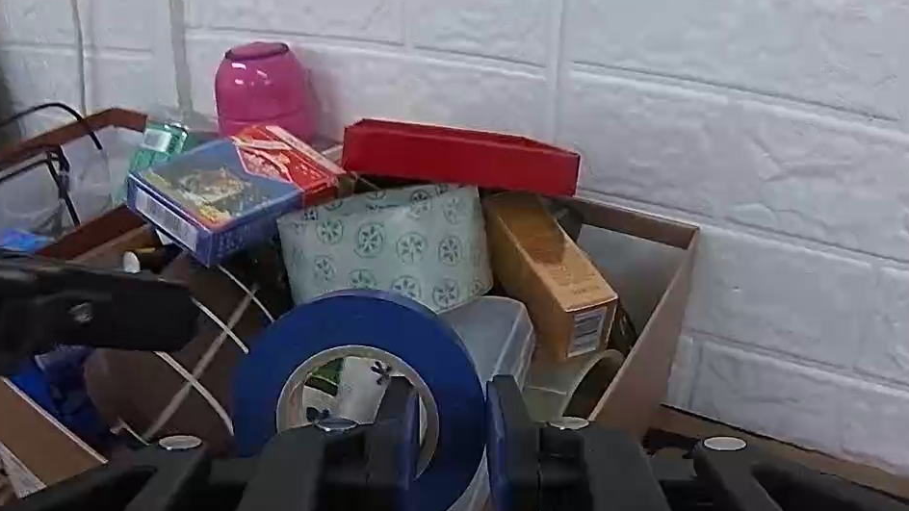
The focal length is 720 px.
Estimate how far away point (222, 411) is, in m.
0.243
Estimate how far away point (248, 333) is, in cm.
28.6
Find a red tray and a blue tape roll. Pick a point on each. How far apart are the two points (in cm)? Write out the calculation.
Red tray: pixel (389, 150), depth ~ 29.4 cm
Blue tape roll: pixel (374, 319), depth ~ 13.8 cm
Difference across the image ~ 4.9 cm
Depth difference = 29.4 - 13.8 = 15.6 cm
Distance = sqrt(difference across the image**2 + depth difference**2) = sqrt(4.9**2 + 15.6**2) = 16.4 cm
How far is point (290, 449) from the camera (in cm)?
8.8
